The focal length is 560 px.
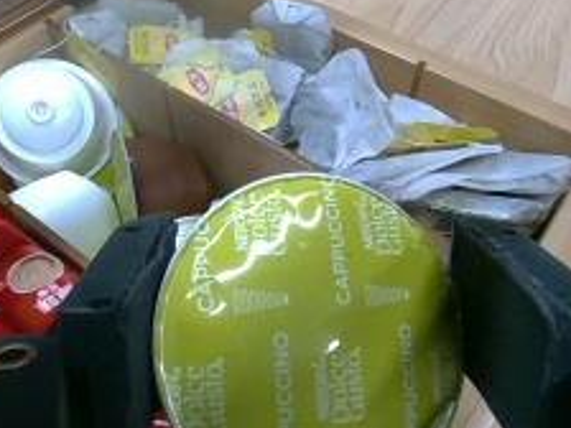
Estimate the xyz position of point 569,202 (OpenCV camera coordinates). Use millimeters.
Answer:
(88, -3, 175)

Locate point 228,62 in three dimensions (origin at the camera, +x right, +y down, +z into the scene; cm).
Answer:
(-2.4, -6.4, 23.3)

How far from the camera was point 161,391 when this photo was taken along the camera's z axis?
0.069 meters

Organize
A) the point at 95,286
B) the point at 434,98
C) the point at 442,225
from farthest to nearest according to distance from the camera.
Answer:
1. the point at 434,98
2. the point at 442,225
3. the point at 95,286

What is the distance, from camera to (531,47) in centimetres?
34.6

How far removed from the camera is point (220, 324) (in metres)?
0.072

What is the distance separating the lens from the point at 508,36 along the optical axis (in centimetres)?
35.2

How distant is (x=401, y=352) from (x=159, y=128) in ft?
0.560

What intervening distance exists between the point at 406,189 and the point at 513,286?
0.111 meters

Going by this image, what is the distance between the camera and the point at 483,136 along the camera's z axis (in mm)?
196

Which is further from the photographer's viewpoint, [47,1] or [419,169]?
[47,1]

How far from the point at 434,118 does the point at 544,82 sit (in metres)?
0.155

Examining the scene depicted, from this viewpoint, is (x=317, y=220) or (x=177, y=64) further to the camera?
(x=177, y=64)

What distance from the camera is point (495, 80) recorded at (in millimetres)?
210

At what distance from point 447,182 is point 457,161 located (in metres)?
0.013

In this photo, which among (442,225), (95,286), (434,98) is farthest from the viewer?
(434,98)

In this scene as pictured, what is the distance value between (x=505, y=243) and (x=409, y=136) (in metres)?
0.126

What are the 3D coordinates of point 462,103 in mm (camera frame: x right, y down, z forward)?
(66, -42, 212)

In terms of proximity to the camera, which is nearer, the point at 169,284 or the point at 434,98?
the point at 169,284

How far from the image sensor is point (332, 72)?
223 millimetres

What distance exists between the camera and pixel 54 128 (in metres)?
0.199

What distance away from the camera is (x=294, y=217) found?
79 mm

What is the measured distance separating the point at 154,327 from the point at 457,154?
137 millimetres
